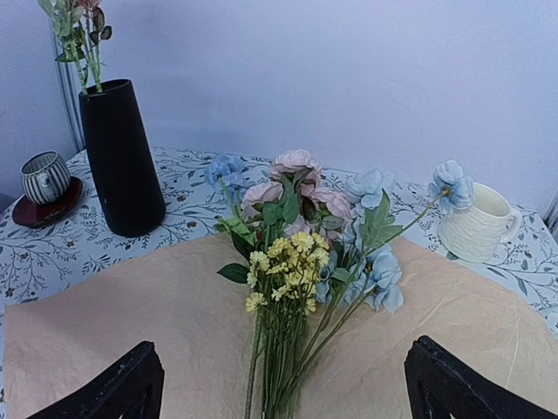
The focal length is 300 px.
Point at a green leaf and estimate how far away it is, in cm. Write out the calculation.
Pixel: (235, 272)
Edges: (223, 267), (246, 276)
Span in pixels = √((246 − 223)² + (276 − 267)²) = 25 px
True span ≈ 2.7 cm
Depth = focal length × true span / span in pixels = 300 × 2.7 / 25 = 32.4 cm
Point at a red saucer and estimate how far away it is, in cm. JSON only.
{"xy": [33, 216], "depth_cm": 41.3}
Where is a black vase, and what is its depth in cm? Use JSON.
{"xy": [120, 161], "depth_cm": 33.3}
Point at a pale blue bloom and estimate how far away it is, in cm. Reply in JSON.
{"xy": [450, 182], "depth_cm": 30.7}
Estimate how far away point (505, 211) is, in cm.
34.7
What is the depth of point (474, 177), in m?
0.501
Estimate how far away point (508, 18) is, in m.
0.321
